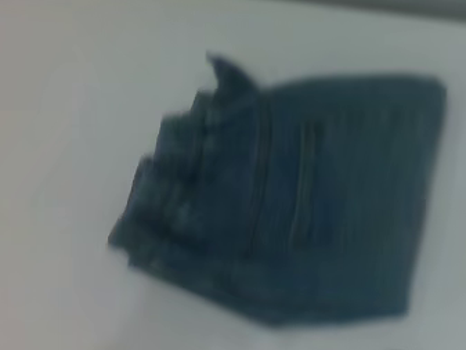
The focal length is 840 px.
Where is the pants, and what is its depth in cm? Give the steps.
Position in the image: (289, 199)
Endpoints: (250, 317), (295, 82)
Size in the image = sqrt((295 - 250)^2 + (317 - 82)^2) = 239 px
True size ≈ 22.6 cm
Depth = focal length * true size / size in the image = 840 * 22.6 / 239 = 79.4 cm
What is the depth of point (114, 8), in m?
0.921
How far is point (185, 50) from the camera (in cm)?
86.7
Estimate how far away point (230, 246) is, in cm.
73.3
